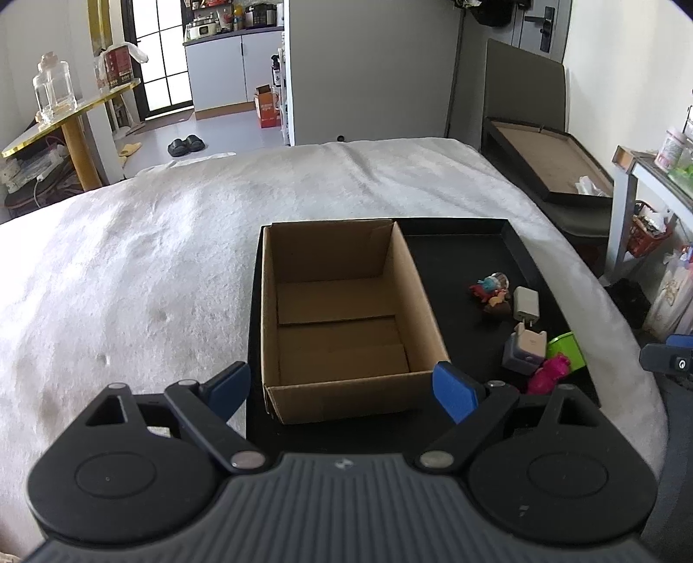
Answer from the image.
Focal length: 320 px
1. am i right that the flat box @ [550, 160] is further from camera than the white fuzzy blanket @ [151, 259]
yes
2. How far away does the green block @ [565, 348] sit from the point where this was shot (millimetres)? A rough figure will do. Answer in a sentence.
The camera sees the green block @ [565, 348] at a depth of 296 millimeters.
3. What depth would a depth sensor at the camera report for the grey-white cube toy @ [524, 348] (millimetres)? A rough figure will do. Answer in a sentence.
The grey-white cube toy @ [524, 348] has a depth from the camera of 299 millimeters.
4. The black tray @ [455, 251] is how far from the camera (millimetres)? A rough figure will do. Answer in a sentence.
From the viewpoint of this photo, the black tray @ [455, 251] is 447 millimeters away.
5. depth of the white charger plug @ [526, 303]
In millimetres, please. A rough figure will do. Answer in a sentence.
Relative to the camera, the white charger plug @ [526, 303] sits at a depth of 366 millimeters.
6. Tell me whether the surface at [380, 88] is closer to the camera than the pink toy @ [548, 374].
no
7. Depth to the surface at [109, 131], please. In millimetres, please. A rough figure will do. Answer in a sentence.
The camera's distance to the surface at [109, 131] comes out to 1284 millimeters.
